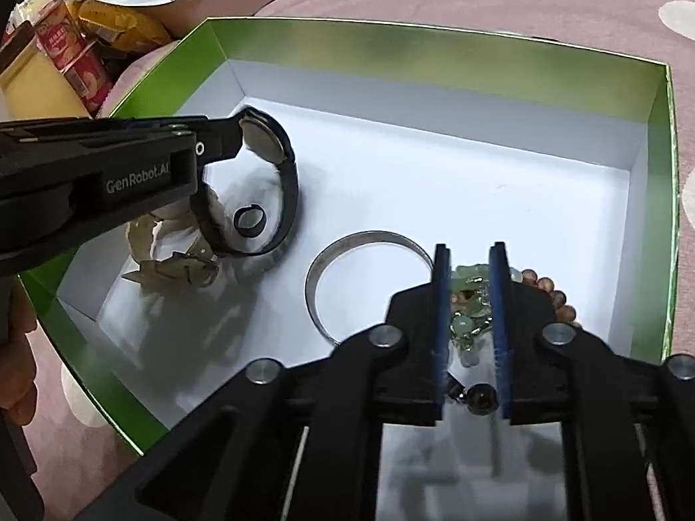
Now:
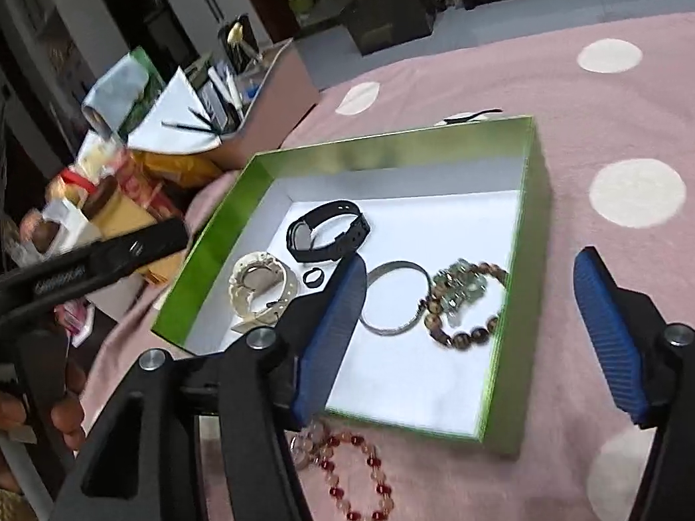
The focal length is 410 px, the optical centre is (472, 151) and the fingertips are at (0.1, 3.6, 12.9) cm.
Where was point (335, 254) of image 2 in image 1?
[288, 190]
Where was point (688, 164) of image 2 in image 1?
out of view
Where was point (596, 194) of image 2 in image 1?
[691, 200]
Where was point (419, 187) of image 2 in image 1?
[437, 119]
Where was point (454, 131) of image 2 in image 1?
[515, 49]
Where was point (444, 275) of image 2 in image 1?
[468, 277]
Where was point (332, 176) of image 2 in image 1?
[309, 71]
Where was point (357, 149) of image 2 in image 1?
[355, 41]
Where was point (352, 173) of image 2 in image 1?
[338, 74]
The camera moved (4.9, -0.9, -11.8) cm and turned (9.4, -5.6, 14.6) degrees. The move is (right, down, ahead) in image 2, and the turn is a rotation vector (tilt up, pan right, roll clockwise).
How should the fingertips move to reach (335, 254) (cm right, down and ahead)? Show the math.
In image 1: (288, 190)
Lens distortion: significant, but it mostly cancels in the depth
Without the rotation = (288, 190) rotated by (-9.4, 5.6, -14.6) degrees = (352, 297)
Disparity in y = 297 - 254 = 43 px
Pixels from centre = 297 - 151 = 146 px
Depth = (focal length * move down - pixels from centre * move ahead) / disparity = (410 * (-0.9) - 146 * (-11.8)) / 43 = (-369 - (-1722.8)) / 43 = 1353.8 / 43 = 31.5 cm
Right of the camera: about -11.2 cm
Down from the camera: about 8.4 cm
From the fingertips = (right, down, depth) - fingertips = (-11.2, 8.4, 31.5) - (0.1, 3.6, 12.9) = (-11.3, 4.8, 18.6) cm
If I closed now, would that point be between the fingertips? no
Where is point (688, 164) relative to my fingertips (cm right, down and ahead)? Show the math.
In image 1: out of view, so can't triangulate
Depth: about 28.9 cm
Right of the camera: about 16.8 cm
Down from the camera: about 1.0 cm
From the fingertips = (right, down, depth) - fingertips = (16.8, 1.0, 28.9) - (0.1, 3.6, 12.9) = (16.7, -2.6, 16.0) cm
If I closed now, would that point be between the fingertips? no
